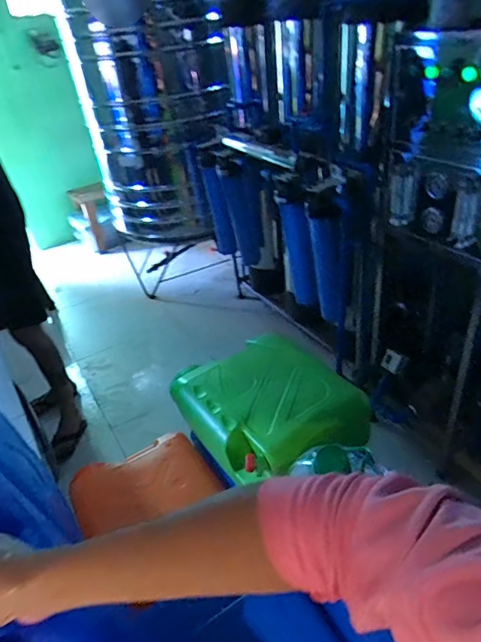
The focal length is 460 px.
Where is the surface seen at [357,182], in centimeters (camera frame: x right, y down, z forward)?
(39.6, -46.7, 155.6)

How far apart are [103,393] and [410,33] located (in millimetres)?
2005

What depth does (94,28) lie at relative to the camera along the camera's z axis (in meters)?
2.393

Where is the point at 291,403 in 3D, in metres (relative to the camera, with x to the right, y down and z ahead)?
(0.112, 0.180, 0.993)

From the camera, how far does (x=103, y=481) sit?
1.177 meters

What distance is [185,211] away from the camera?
2.832 m

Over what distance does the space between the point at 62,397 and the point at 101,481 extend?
97.0 cm

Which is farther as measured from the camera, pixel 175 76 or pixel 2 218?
pixel 175 76

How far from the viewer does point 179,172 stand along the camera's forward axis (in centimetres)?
273.8

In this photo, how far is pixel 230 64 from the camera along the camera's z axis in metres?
2.082

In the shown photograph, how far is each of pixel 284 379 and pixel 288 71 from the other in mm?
1382

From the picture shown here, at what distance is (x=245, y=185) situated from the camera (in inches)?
85.42

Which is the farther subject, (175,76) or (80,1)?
(175,76)

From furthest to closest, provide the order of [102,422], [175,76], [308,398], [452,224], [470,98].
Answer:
1. [175,76]
2. [102,422]
3. [452,224]
4. [470,98]
5. [308,398]

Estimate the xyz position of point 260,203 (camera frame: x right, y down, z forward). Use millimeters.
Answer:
(103, -588, 2317)

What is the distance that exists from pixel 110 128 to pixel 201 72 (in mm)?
604

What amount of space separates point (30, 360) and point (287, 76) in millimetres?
1577

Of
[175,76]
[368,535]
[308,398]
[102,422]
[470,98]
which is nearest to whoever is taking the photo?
[368,535]

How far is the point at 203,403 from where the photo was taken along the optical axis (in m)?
1.044

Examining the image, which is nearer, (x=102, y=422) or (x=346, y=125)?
(x=346, y=125)

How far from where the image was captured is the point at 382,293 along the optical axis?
1679mm

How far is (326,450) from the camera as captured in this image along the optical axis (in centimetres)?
71.4

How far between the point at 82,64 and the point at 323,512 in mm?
2829
